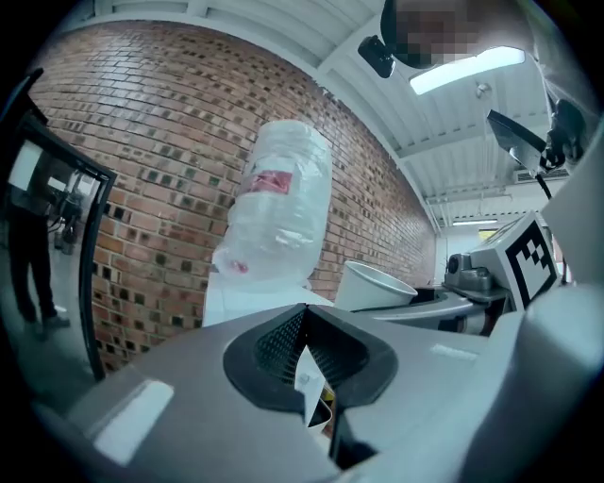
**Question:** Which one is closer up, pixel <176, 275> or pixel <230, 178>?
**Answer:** Pixel <176, 275>.

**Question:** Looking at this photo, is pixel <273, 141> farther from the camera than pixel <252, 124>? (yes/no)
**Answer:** No.

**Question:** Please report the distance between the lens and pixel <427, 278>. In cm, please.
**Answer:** ~270.5 centimeters.

